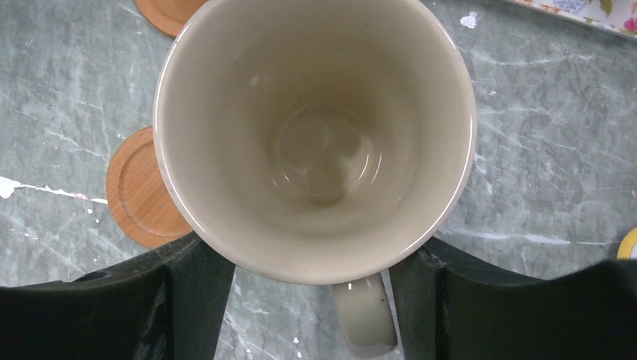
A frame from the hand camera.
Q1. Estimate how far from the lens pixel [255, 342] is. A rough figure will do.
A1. I'd estimate 235mm.

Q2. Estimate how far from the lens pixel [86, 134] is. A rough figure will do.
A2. I'd estimate 234mm.

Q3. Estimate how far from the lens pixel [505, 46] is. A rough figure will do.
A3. I'd estimate 227mm.

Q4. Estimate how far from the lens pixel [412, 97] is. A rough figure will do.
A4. I'd estimate 110mm.

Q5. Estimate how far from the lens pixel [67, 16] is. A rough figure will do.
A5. I'd estimate 232mm.

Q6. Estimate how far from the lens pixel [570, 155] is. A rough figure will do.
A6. I'd estimate 228mm.

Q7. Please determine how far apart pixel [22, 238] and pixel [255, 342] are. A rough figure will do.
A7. My estimate is 187mm.

